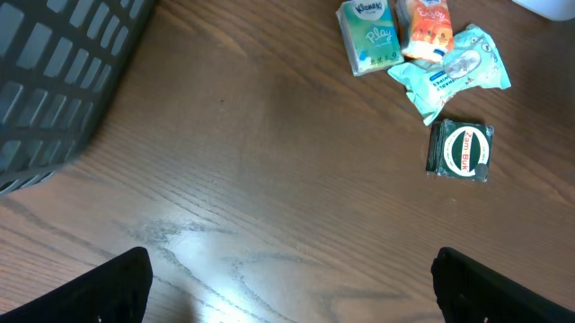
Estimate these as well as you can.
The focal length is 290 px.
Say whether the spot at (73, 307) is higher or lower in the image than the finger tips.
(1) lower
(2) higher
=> (1) lower
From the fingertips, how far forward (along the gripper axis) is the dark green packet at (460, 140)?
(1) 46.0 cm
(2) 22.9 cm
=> (2) 22.9 cm
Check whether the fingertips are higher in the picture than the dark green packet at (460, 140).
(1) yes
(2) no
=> (2) no
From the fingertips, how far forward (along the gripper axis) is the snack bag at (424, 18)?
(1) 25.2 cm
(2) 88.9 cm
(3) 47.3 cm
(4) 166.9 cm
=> (1) 25.2 cm
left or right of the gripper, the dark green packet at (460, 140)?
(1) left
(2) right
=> (2) right
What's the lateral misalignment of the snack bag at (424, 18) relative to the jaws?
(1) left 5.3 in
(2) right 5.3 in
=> (2) right 5.3 in
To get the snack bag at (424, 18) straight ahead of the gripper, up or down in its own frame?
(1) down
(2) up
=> (2) up
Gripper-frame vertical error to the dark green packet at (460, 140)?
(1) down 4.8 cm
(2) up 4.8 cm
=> (1) down 4.8 cm
